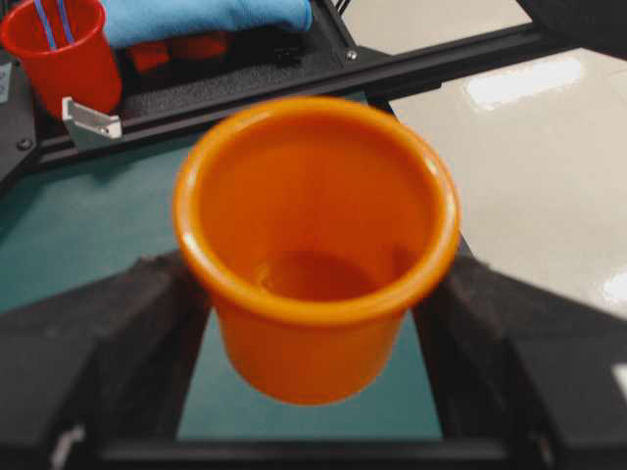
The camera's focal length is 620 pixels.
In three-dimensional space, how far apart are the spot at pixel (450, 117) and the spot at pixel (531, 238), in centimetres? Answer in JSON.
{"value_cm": 40.5}
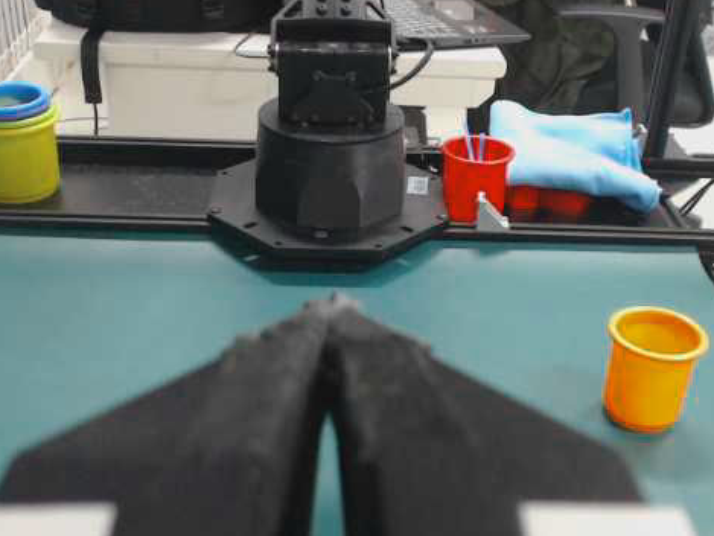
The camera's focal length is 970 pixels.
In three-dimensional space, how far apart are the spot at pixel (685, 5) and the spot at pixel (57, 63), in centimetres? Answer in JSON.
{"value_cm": 110.7}
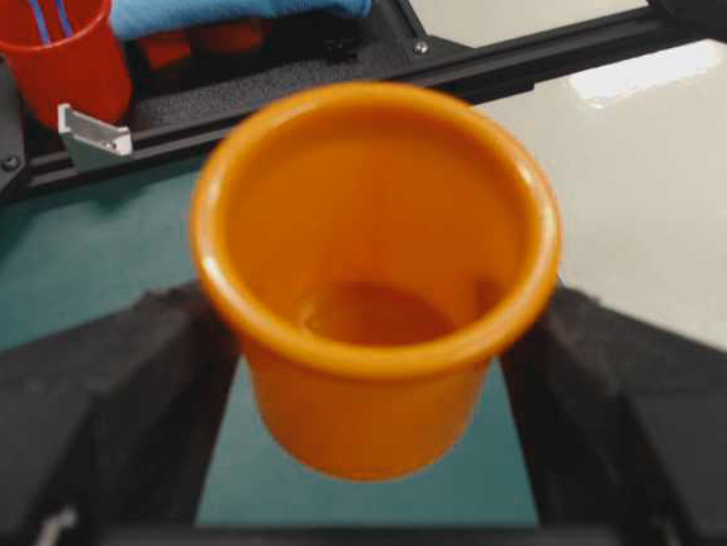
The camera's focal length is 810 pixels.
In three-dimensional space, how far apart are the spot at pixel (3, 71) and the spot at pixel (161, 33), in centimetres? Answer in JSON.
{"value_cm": 8.6}
